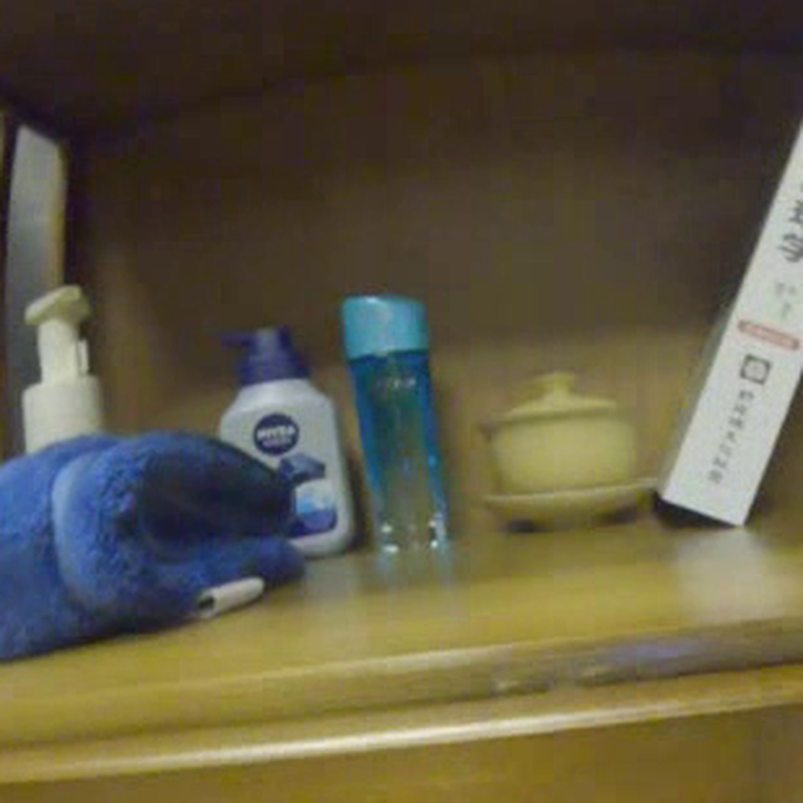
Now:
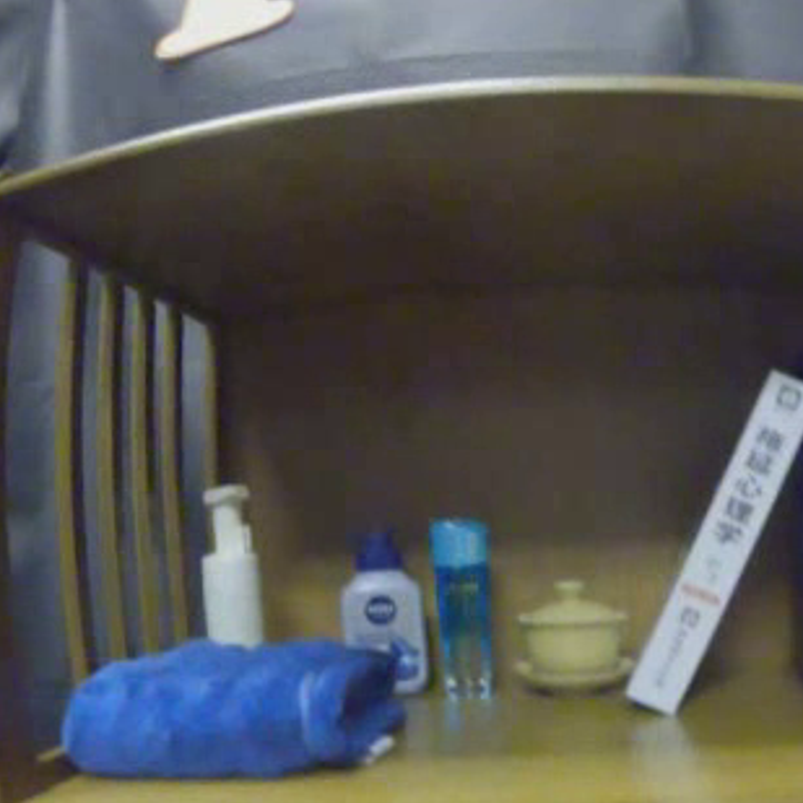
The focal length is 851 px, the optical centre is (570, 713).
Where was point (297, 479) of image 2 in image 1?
[173, 310]
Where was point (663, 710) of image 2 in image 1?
[725, 519]
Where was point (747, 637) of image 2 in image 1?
out of view
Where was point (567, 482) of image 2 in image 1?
[538, 268]
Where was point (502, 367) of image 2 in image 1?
[439, 139]
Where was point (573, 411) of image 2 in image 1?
[538, 183]
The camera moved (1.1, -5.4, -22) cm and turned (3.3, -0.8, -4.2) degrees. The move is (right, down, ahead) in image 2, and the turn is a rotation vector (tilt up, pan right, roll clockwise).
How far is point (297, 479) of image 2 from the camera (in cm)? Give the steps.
Match in image 1: (173, 310)
Lens distortion: too large to triangulate
Estimated depth ≈ 65.4 cm
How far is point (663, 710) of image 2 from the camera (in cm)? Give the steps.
Match in image 1: (725, 519)
Lens distortion: too large to triangulate
Estimated depth ≈ 53.7 cm
